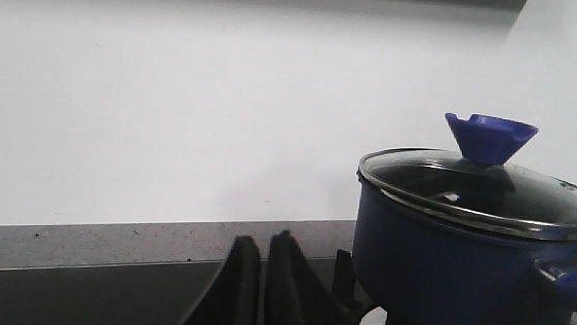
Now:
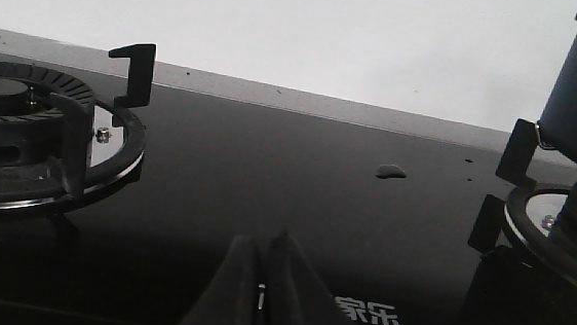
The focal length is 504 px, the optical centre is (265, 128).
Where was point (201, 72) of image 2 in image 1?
[51, 228]
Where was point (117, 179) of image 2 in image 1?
out of view
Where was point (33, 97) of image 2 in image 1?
out of view
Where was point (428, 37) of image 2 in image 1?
[266, 153]
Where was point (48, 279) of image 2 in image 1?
out of view
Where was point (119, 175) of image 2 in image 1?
out of view
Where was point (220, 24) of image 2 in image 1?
[61, 179]
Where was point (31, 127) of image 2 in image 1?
out of view
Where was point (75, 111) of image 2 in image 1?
out of view
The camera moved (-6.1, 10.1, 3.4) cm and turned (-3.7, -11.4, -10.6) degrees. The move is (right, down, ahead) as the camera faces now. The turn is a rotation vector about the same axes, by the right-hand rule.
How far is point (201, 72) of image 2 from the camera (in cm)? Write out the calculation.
In image 1: (51, 228)
Lens distortion: small
Without the rotation = (51, 228) rotated by (3.7, 11.4, 10.6) degrees = (152, 160)
Shift in y = 160 - 72 = 88 px
Pixels from centre = 160 - 128 = 32 px
Depth = (focal length * move down - pixels from centre * move ahead) / shift = (504 * 10.1 - 32 * 3.4) / 88 = (5090.4 - 108.8) / 88 = 4981.6 / 88 = 56.6 cm
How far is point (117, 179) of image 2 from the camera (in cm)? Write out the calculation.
In image 1: out of view, so can't triangulate
Depth by eye ~ 32.3 cm
